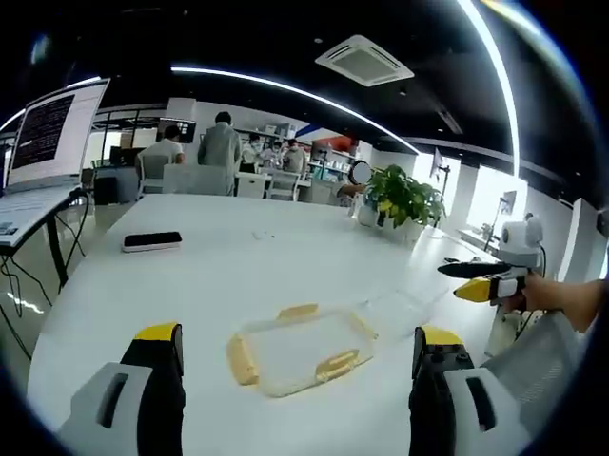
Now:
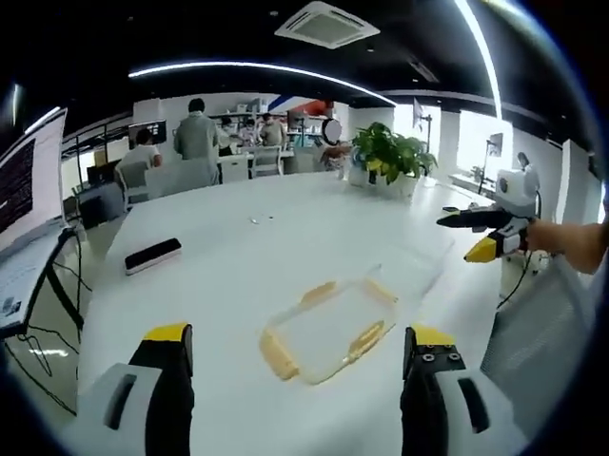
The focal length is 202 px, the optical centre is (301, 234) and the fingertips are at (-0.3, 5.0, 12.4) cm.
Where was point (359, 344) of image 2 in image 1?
[327, 367]
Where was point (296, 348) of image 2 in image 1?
[262, 359]
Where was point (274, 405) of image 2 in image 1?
[225, 407]
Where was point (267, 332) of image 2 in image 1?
[238, 336]
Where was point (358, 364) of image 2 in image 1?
[324, 387]
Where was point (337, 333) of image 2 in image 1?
[307, 355]
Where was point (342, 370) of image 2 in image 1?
[305, 390]
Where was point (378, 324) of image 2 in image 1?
[352, 352]
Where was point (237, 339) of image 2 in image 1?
[207, 336]
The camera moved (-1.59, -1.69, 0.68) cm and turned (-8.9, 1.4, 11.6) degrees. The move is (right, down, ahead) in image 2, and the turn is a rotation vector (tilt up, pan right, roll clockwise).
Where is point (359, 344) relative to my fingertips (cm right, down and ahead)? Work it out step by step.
Match in image 1: (327, 367)
Lens distortion: too large to triangulate
Depth by eye ~ 19.4 cm
Right of the camera ~ 6.5 cm
Down from the camera ~ 12.2 cm
Offset = (right, down, depth) - fingertips = (6.5, 12.2, 19.4) - (-0.3, 5.0, 12.4) = (6.8, 7.2, 7.0) cm
Between the fingers? no
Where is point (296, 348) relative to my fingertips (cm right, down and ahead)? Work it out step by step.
Match in image 1: (262, 359)
Lens distortion: too large to triangulate
Depth by eye ~ 21.4 cm
Right of the camera ~ -0.6 cm
Down from the camera ~ 13.7 cm
Offset = (right, down, depth) - fingertips = (-0.6, 13.7, 21.4) - (-0.3, 5.0, 12.4) = (-0.3, 8.7, 9.0) cm
Between the fingers? no
